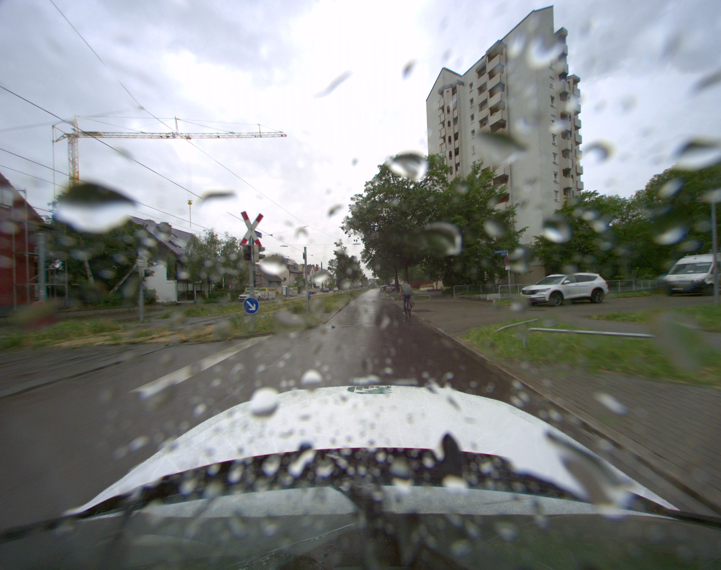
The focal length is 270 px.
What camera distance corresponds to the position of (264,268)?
32.0 feet

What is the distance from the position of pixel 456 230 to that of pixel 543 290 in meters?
11.7

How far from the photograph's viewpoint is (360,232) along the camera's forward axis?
86.9 ft

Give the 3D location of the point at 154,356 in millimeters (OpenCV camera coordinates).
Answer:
(-4896, 1673, 6252)

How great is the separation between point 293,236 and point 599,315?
11.6m

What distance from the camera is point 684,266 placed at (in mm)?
18193

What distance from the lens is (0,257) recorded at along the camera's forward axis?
16808mm

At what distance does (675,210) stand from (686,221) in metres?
2.02

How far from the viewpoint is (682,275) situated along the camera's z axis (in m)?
17.0

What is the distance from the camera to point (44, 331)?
9.44 metres

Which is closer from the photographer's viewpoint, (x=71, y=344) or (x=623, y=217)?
(x=71, y=344)

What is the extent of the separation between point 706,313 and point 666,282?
1270 cm

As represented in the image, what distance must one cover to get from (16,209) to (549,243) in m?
48.7

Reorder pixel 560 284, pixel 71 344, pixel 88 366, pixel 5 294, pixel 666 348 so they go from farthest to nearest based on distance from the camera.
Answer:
1. pixel 5 294
2. pixel 560 284
3. pixel 71 344
4. pixel 88 366
5. pixel 666 348

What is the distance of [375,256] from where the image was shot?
119 ft

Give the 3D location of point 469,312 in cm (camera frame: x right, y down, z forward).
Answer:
(514, 141, 1334)

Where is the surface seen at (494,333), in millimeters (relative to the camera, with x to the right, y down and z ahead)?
(3239, 1251, 6783)

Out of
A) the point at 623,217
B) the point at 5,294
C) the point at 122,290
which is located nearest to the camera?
the point at 5,294

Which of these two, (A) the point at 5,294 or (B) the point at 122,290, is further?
(B) the point at 122,290

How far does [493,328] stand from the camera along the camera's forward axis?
296 inches

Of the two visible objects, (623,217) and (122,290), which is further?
(623,217)

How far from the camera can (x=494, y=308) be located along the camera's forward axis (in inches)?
563

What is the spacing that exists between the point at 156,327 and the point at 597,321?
17.1 metres
